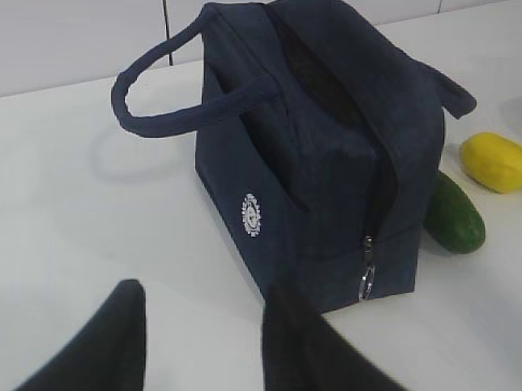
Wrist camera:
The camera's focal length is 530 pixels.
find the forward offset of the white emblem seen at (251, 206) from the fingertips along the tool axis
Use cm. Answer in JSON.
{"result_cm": 28.8}
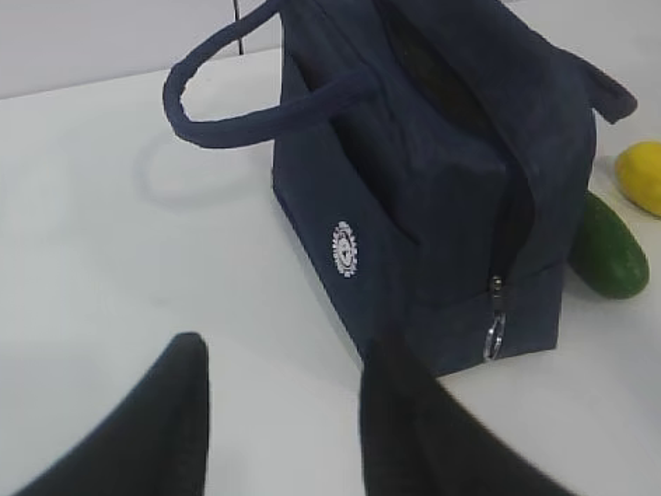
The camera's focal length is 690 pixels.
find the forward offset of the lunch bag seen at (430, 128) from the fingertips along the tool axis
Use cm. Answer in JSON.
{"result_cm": 23.2}
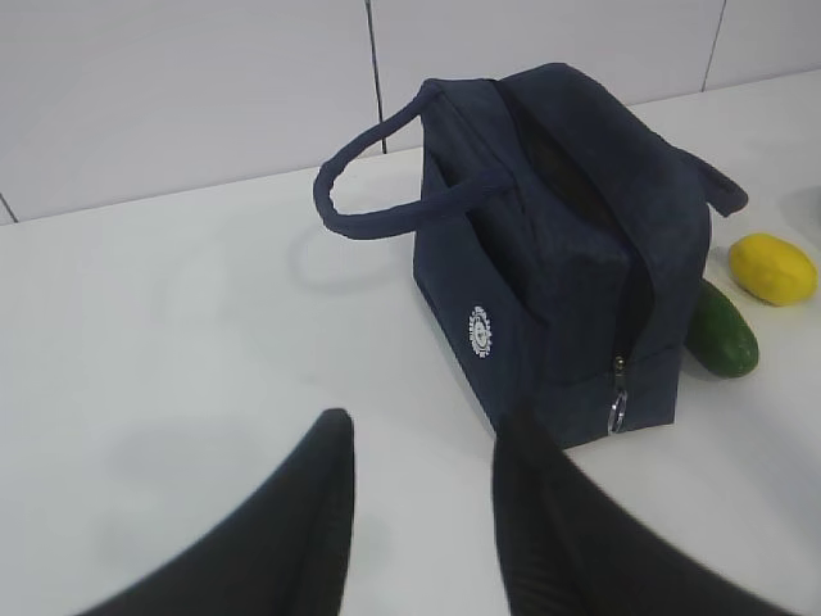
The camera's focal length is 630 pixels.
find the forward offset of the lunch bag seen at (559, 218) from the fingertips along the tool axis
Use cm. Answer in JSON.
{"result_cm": 23.4}
